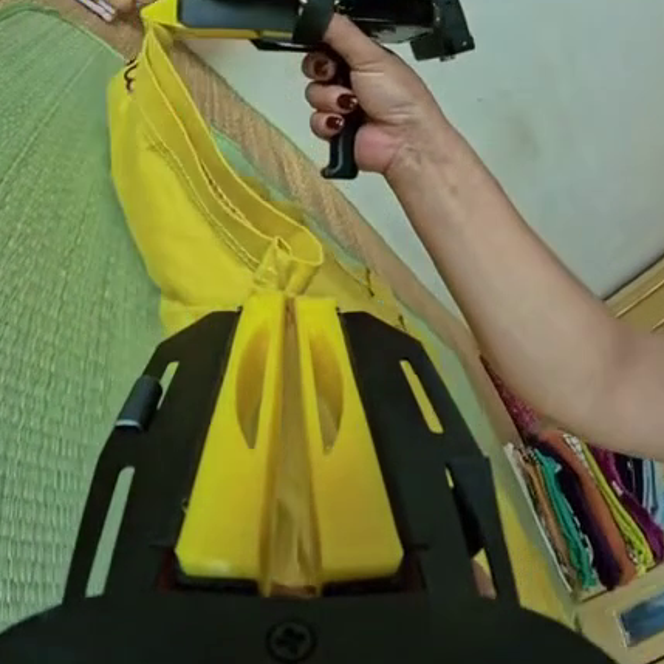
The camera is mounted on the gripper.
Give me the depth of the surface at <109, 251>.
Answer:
22.5 centimetres.
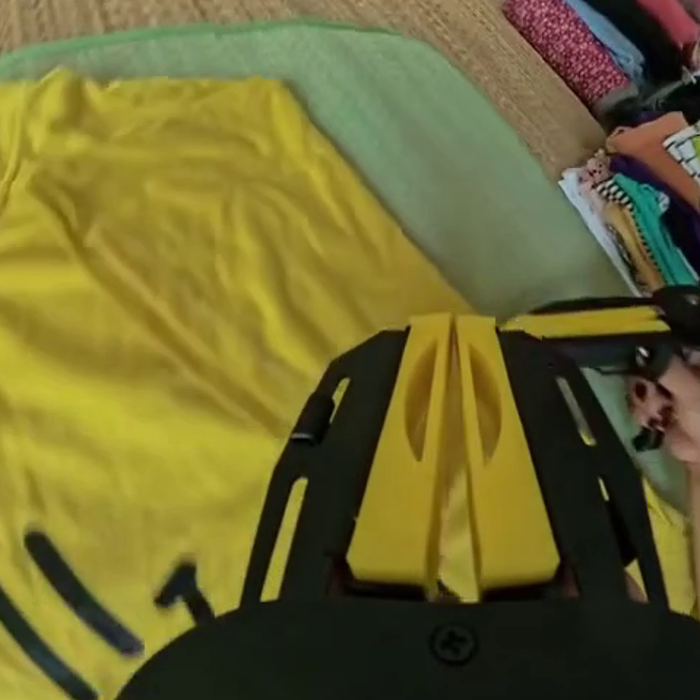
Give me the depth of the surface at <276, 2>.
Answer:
29.8 centimetres.
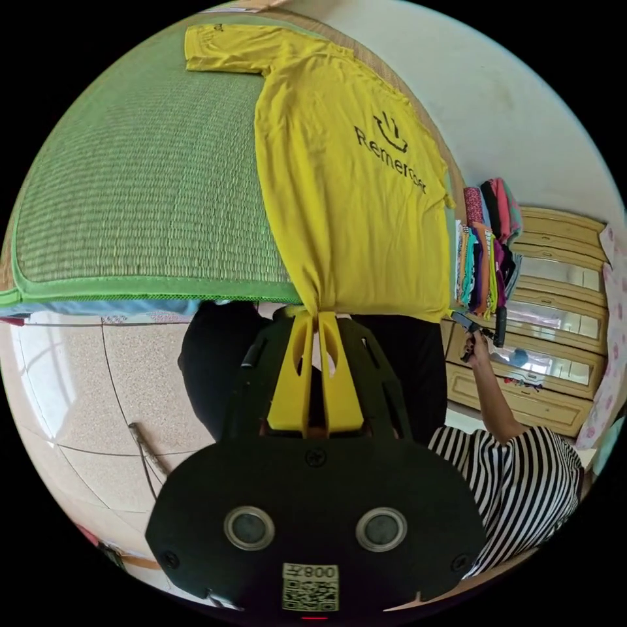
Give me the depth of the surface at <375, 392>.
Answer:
7.2 centimetres.
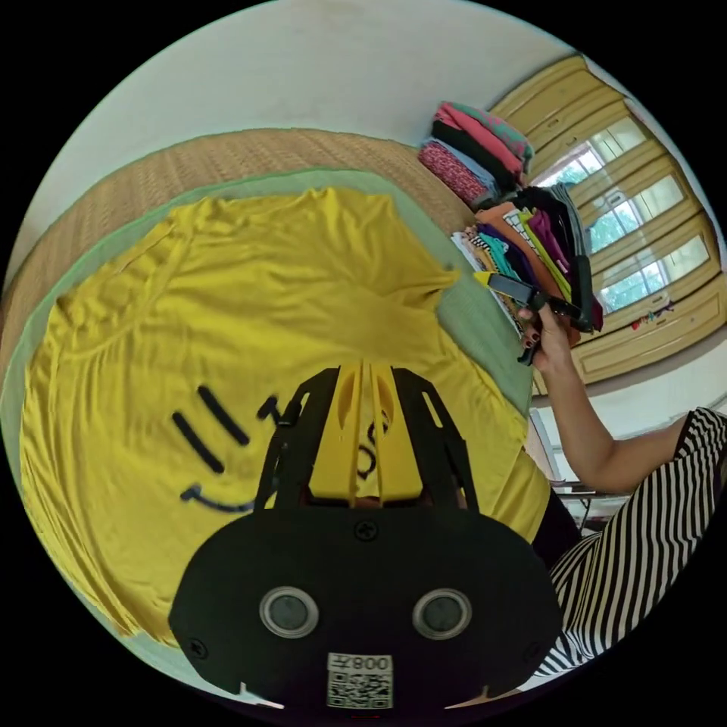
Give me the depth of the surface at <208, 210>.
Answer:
16.5 centimetres.
